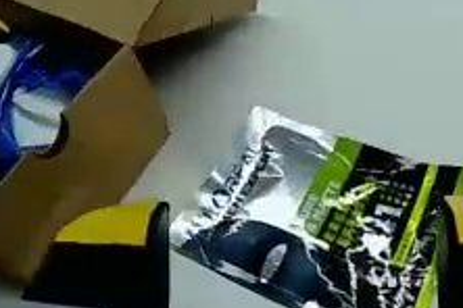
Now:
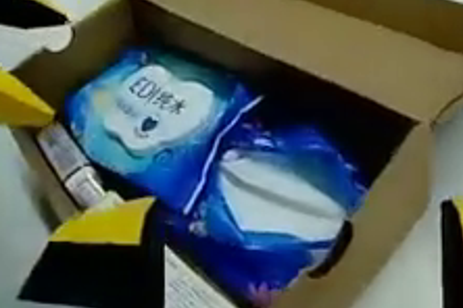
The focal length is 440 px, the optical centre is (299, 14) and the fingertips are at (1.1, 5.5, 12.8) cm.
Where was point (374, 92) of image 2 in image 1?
[106, 29]
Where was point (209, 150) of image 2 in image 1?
[3, 90]
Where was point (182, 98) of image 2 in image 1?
out of view
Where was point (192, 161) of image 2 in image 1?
out of view
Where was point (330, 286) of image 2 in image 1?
[66, 173]
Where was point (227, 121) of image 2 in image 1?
[16, 66]
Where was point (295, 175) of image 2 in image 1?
[57, 101]
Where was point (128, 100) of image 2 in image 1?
out of view
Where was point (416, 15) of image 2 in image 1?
out of view
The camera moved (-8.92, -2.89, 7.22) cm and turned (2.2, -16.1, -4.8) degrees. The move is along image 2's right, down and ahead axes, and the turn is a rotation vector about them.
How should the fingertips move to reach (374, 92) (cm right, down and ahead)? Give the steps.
In image 1: (106, 29)
Lens distortion: too large to triangulate
Estimated depth ≈ 22.9 cm
Right of the camera ≈ 4.0 cm
Down from the camera ≈ 4.2 cm
From the fingertips = (right, down, depth) − fingertips = (4.0, 4.2, 22.9) − (1.1, 5.5, 12.8) = (2.9, -1.3, 10.1) cm
Between the fingers? no
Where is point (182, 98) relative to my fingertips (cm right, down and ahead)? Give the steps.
In image 1: out of view, so can't triangulate
Estimated depth ≈ 31.0 cm
Right of the camera ≈ -8.6 cm
Down from the camera ≈ 6.2 cm
From the fingertips = (right, down, depth) − fingertips = (-8.6, 6.2, 31.0) − (1.1, 5.5, 12.8) = (-9.7, 0.7, 18.2) cm
Between the fingers? no
